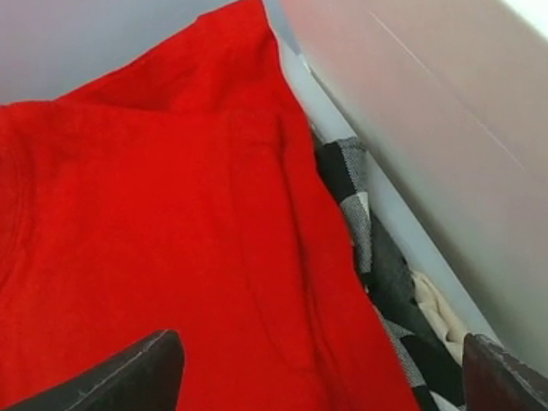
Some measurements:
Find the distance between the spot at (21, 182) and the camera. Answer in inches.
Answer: 13.6 in
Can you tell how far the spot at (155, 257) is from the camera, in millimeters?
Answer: 307 mm
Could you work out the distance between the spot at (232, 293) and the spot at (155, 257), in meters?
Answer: 0.055 m
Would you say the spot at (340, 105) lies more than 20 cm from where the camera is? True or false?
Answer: True
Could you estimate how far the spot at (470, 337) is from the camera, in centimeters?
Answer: 13.2 cm
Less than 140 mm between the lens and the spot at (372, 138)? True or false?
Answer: False
